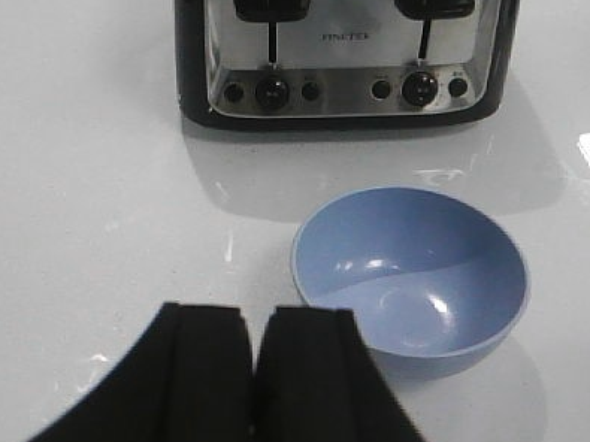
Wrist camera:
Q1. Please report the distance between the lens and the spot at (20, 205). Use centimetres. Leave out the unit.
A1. 54.4

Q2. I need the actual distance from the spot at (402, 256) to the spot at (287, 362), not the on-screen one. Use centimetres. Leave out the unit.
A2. 39.6

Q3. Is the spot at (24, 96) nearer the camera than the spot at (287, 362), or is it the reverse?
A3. spot at (287, 362)

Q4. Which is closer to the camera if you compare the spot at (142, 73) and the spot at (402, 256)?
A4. spot at (402, 256)

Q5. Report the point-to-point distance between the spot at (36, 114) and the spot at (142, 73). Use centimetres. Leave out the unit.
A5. 10.6

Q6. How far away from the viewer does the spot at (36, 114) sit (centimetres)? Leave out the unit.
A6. 62.9

